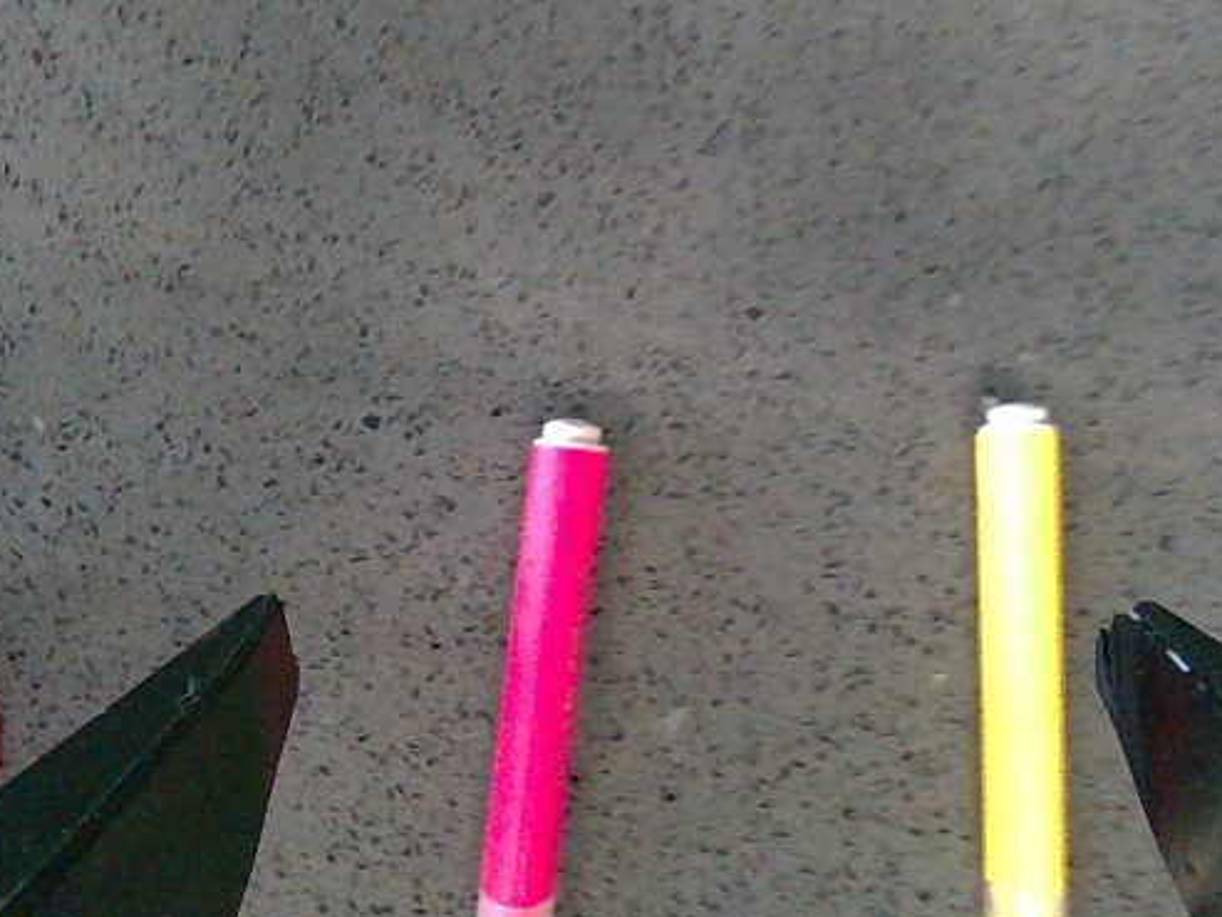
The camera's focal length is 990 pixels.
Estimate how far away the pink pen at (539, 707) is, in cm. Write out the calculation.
Actual size ≈ 1.4 cm
Edge pixels: (502, 703), (573, 712)
Size in pixels = √((573 − 502)² + (712 − 703)²) = 72 px
Depth = focal length × actual size / size in pixels = 990 × 1.4 / 72 = 19.2 cm
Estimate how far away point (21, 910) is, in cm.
6.1
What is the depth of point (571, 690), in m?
0.198
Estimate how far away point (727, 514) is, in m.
0.209
